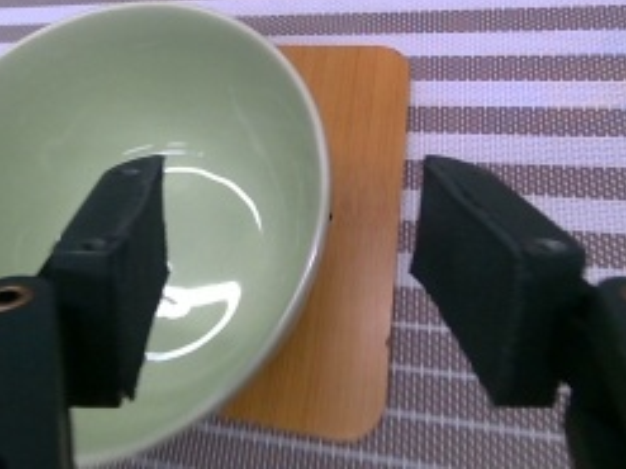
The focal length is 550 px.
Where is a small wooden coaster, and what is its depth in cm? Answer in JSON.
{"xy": [313, 394], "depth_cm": 16.4}
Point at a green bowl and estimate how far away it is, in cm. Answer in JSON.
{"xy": [145, 79], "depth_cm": 18.5}
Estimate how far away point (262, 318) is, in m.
0.171
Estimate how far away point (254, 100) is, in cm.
17.1
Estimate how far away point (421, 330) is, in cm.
16.7
